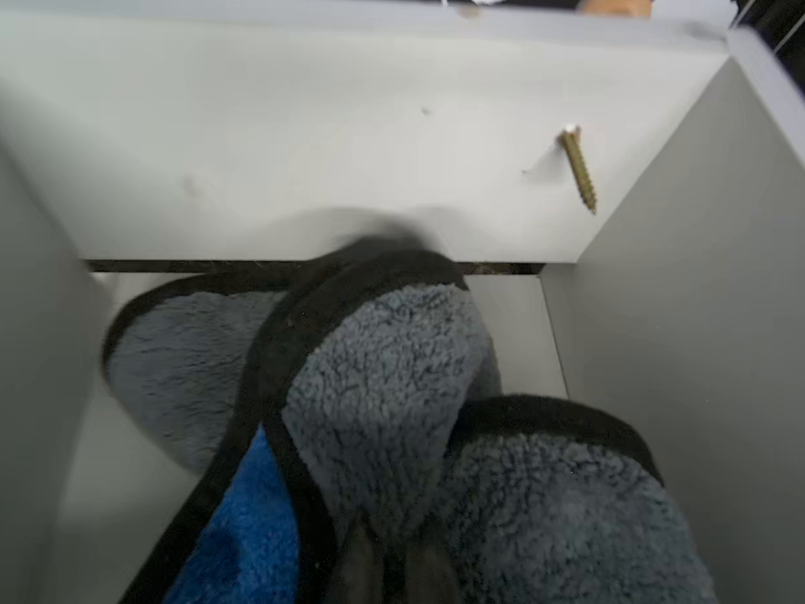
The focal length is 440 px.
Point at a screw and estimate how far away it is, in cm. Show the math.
Pixel: (580, 171)
Opposite edges: (567, 126), (586, 206)
Apparent size = sqrt((586 - 567)**2 + (206 - 126)**2) = 82 px
Physical size ~ 2.1 cm
Distance = focal length * physical size / apparent size = 440 * 2.1 / 82 = 11.3 cm
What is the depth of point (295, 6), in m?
0.096
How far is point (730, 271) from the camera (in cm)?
10.8
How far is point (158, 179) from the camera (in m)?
0.122
